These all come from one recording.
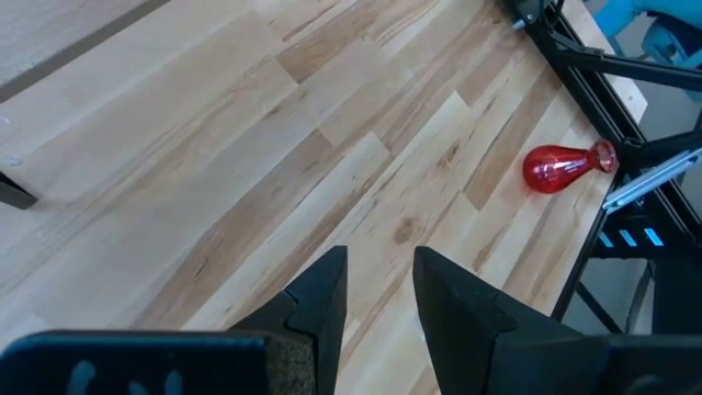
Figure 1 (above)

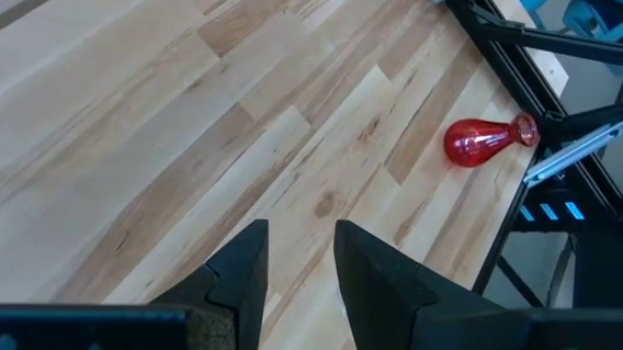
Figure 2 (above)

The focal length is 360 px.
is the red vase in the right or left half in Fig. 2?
right

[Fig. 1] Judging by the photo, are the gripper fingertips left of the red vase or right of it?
left

